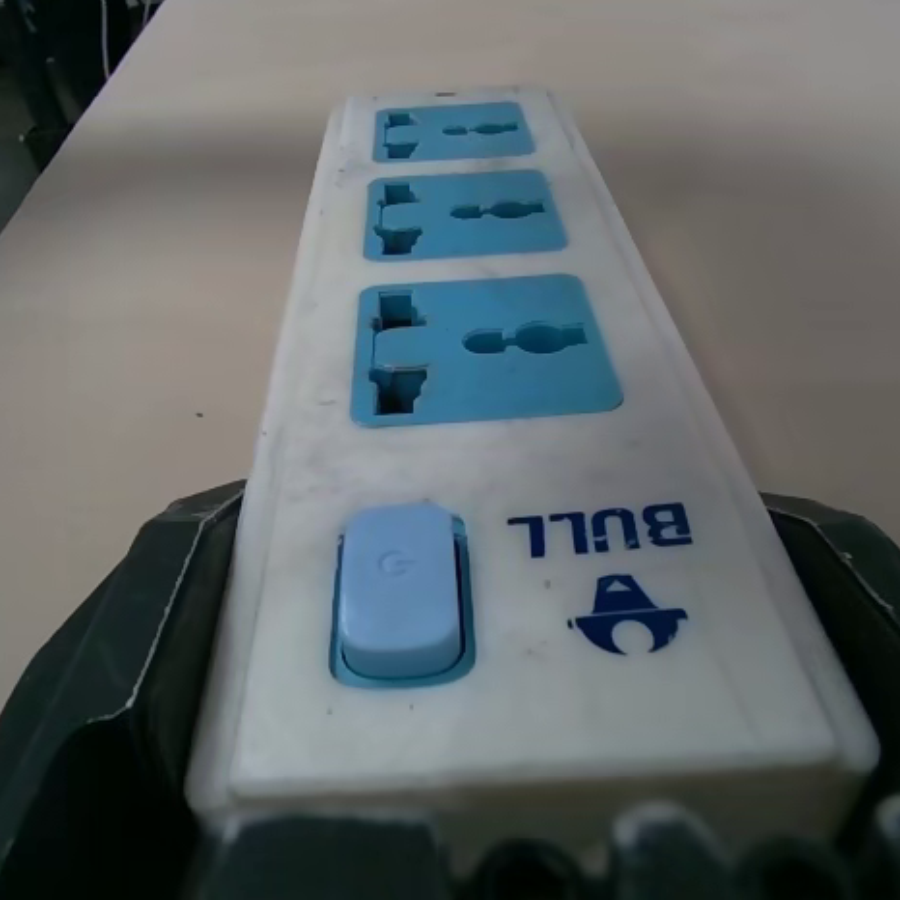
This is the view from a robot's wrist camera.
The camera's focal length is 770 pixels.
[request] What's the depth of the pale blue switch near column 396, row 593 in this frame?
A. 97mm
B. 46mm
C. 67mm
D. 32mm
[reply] C. 67mm
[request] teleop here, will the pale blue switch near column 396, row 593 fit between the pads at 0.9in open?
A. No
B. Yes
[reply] B. Yes
